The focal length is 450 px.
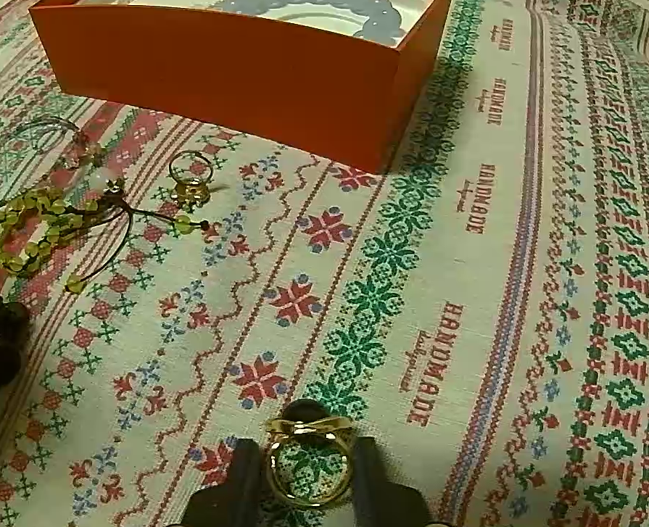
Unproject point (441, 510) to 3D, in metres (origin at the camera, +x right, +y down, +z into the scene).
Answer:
(0.033, 0.066, 0.106)

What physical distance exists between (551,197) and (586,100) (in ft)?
0.296

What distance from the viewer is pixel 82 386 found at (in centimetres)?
12.1

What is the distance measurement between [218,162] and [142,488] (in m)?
0.122

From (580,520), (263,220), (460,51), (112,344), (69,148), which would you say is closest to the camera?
(580,520)

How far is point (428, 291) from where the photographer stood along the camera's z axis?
5.57 inches

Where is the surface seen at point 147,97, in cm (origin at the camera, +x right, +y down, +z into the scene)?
(-7.9, -7.9, 18.5)

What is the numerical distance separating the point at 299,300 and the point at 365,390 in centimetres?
3.6

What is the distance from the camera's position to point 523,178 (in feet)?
0.556

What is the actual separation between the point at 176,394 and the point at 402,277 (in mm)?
80

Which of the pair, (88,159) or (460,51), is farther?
(460,51)

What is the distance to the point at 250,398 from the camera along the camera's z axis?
12.4cm

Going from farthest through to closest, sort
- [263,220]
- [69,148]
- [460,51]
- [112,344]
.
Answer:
[460,51] > [69,148] > [263,220] > [112,344]

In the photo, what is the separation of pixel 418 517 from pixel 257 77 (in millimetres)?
149

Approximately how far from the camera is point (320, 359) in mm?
131

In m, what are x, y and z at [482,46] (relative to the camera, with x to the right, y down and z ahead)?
(0.090, -0.129, 0.226)

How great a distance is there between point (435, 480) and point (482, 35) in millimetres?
241

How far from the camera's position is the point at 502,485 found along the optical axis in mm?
109

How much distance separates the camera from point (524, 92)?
0.667 ft

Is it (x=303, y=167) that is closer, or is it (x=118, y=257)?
(x=118, y=257)

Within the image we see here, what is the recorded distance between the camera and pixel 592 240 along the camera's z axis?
6.04 inches

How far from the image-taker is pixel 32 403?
11.7 centimetres

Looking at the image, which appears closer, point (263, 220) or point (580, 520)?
point (580, 520)
